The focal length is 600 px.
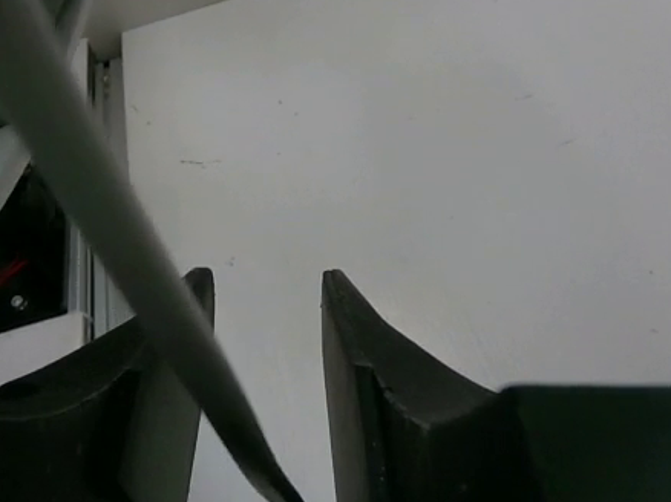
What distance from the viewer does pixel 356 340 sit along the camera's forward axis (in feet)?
0.33

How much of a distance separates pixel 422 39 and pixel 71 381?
0.60 m

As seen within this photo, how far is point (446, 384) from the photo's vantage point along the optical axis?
0.08 m

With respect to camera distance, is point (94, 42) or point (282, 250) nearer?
point (282, 250)

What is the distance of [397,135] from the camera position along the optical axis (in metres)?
0.54

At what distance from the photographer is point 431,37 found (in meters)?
0.61

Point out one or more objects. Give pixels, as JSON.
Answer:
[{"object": "thin grey cable", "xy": [46, 120]}]

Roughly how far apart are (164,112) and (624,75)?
17.33 inches

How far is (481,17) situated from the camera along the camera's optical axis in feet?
2.03

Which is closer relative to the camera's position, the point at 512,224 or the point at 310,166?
the point at 512,224

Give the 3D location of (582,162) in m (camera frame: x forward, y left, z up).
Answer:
(0.496, -0.199, 0.072)

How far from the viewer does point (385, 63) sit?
0.60 metres

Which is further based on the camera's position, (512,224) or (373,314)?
(512,224)

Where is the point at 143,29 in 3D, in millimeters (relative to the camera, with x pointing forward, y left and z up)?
(699, 234, 269)

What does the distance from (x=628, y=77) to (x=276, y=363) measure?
1.312 ft

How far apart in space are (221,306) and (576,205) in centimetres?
28.4

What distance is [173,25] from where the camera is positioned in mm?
695

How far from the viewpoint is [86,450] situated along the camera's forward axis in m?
0.06
